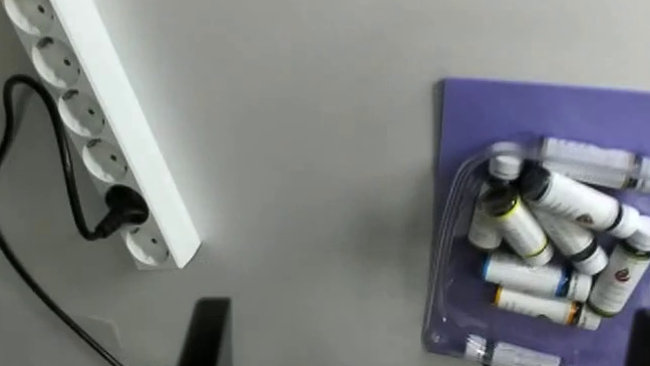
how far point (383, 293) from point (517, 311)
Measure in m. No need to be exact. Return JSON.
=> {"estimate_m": 0.11}
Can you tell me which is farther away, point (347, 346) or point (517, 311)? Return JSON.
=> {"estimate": "point (347, 346)"}
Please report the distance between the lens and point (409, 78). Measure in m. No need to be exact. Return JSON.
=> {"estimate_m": 0.51}
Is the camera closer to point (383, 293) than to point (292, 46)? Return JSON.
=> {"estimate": false}
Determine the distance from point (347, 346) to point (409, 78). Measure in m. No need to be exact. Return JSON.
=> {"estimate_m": 0.27}
